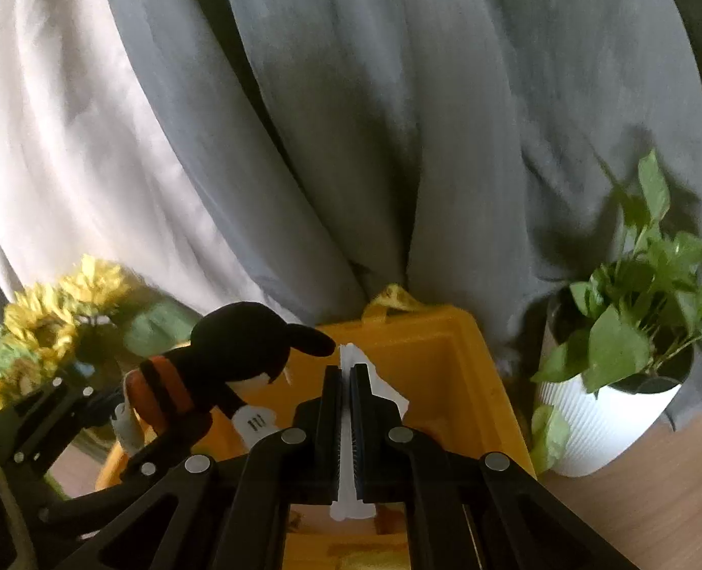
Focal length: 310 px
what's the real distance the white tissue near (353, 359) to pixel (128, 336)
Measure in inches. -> 10.9 inches
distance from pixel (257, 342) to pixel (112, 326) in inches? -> 9.5 inches
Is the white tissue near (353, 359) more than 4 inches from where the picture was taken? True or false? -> True
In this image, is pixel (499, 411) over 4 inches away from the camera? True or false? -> True
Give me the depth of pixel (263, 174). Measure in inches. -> 8.9 inches
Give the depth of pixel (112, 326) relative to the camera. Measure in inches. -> 10.9 inches
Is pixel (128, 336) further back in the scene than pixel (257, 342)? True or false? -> True
